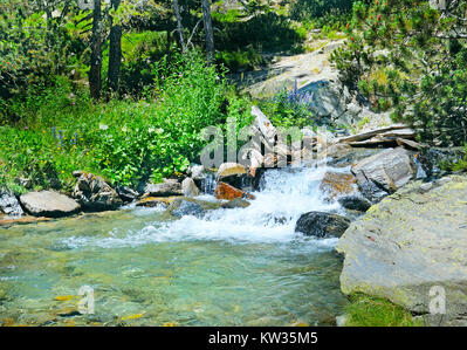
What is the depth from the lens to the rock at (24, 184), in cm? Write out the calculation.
Opposite edges: (16, 183), (32, 183)
Real span parallel to the image plane ≈ 31.8 cm
Span in the image = 32 - 16 = 16 px
Focal length ≈ 430 px
Depth = focal length · real span / span in the image = 430 · 31.8 / 16 = 854.6 cm
